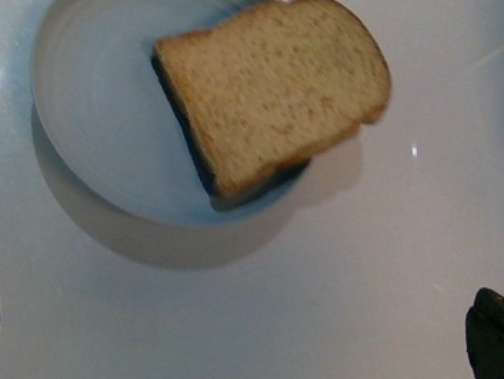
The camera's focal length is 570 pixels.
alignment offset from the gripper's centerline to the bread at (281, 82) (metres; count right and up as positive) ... [0.060, -0.060]
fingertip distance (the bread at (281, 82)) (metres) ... 0.289
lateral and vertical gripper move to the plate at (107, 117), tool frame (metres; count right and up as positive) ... [-0.053, -0.078]
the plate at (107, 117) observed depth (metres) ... 0.365
